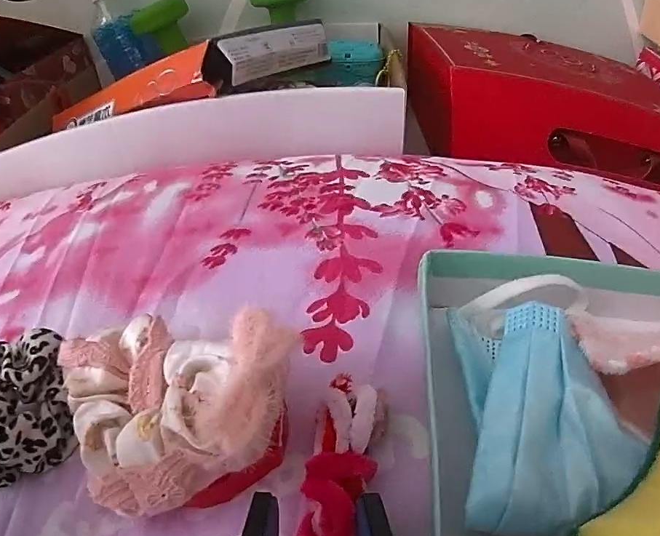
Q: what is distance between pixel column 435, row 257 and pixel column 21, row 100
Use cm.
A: 51.8 centimeters
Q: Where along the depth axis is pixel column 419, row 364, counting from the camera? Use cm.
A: 17.0 centimeters
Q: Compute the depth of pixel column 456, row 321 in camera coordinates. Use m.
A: 0.169 meters
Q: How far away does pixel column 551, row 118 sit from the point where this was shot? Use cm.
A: 35.0 centimeters
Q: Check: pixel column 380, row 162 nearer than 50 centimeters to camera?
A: yes
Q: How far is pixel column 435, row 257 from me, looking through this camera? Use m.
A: 0.178 meters
